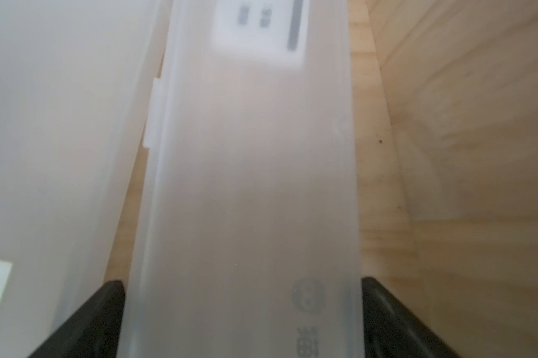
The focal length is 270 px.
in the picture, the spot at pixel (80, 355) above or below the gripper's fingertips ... Below
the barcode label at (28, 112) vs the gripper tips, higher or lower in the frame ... Higher
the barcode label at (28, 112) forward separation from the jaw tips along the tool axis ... 24 mm
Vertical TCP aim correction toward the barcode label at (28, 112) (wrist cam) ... Up
